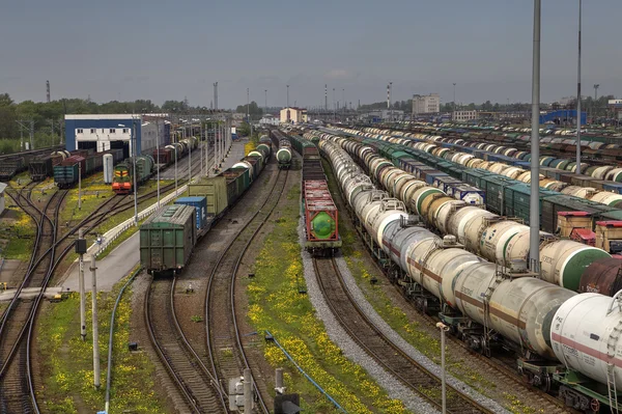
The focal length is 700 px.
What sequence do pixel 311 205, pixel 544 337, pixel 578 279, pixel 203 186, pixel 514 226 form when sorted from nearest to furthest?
pixel 544 337 → pixel 578 279 → pixel 514 226 → pixel 311 205 → pixel 203 186

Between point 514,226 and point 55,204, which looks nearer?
point 514,226

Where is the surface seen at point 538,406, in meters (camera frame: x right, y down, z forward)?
(6.88, 6.02, 21.02)

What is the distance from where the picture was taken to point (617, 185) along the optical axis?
143 feet

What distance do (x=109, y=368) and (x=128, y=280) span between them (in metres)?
14.2

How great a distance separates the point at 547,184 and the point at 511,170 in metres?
8.56

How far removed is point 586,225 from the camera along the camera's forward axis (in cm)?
3238

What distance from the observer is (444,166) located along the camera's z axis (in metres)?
66.6

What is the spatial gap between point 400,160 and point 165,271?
4021 cm

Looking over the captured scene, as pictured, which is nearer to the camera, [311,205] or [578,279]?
[578,279]

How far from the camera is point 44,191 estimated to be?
258 ft

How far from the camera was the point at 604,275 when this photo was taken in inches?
902

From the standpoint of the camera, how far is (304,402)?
72.5 feet

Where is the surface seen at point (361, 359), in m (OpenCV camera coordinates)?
(1.88, 5.71, 26.03)

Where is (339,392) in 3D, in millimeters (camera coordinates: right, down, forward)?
(933, 6076, 22766)

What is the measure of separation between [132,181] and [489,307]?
60.4 meters

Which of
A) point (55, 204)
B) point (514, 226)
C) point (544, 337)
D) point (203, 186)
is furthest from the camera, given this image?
point (55, 204)

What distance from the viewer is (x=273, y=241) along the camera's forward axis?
163 feet

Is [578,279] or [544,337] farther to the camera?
[578,279]

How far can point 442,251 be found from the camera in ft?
94.9

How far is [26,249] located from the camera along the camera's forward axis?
4903cm

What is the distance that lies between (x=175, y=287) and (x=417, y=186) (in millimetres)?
20700

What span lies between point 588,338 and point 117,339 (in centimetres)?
1877
